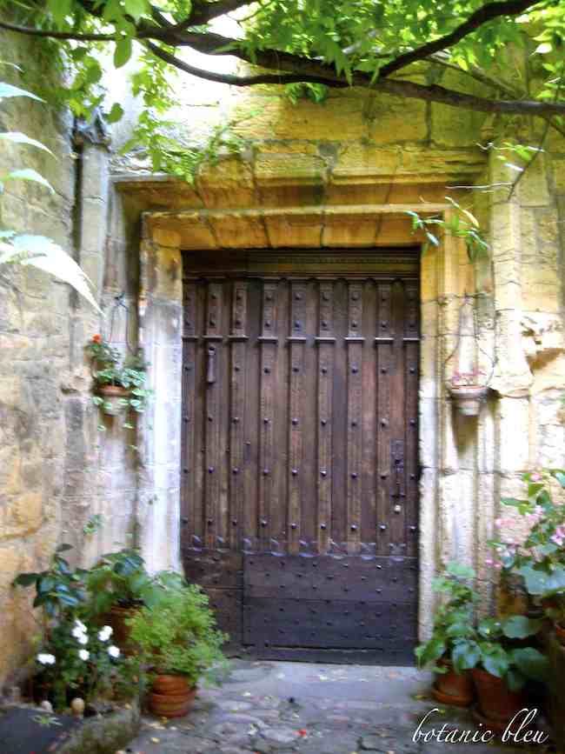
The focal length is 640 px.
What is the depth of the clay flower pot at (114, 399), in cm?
295.7
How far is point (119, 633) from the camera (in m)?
2.707
